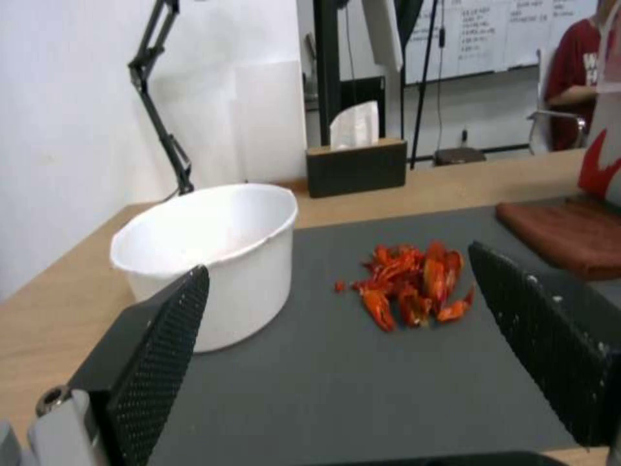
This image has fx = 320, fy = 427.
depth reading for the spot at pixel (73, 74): 2.4 feet
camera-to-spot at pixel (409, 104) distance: 8.7 feet
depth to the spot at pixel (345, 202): 2.2 feet
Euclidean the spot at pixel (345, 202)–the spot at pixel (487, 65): 7.9 feet
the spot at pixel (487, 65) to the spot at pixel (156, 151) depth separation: 5.4 feet
